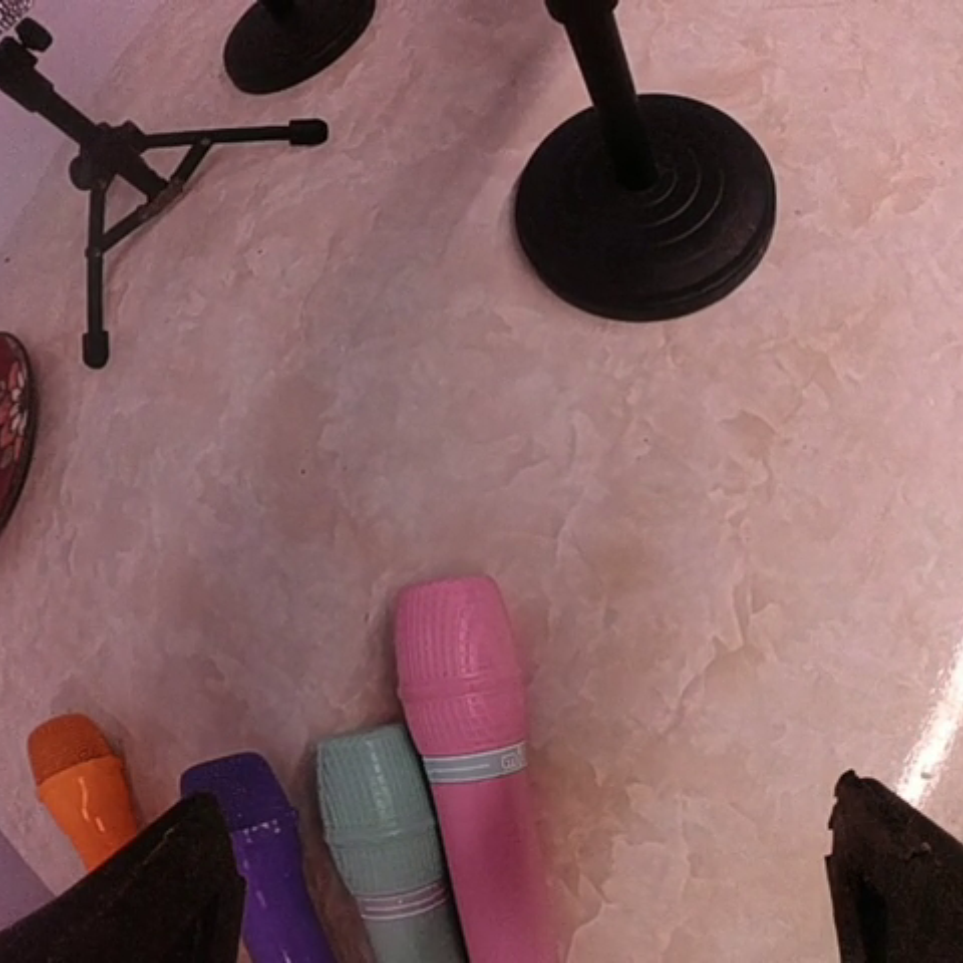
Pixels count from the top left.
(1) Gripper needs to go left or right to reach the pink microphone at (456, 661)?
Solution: left
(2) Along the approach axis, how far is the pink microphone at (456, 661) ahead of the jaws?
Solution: approx. 4.6 in
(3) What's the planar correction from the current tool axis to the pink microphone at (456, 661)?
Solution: left by 0.9 in; down by 2.6 in
